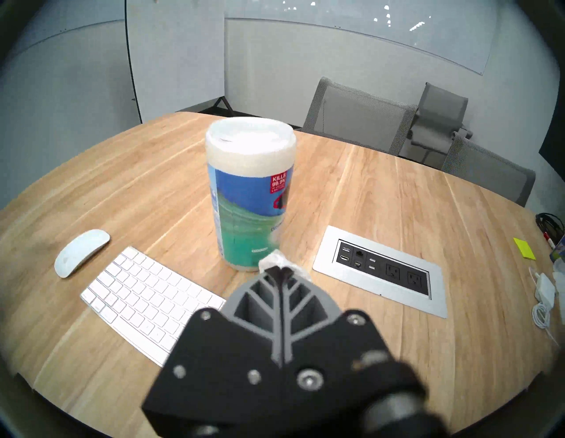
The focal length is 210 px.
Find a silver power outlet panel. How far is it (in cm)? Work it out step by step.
Position in the image: (381, 270)
Edges: (319, 247), (445, 293)
Apparent size = √((445 - 319)² + (293 - 247)²) = 134 px
Actual size ≈ 24.9 cm
Distance = focal length · actual size / apparent size = 210 · 24.9 / 134 = 39.0 cm
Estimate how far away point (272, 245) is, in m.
0.317
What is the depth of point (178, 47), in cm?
164.7
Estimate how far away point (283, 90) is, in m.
2.353
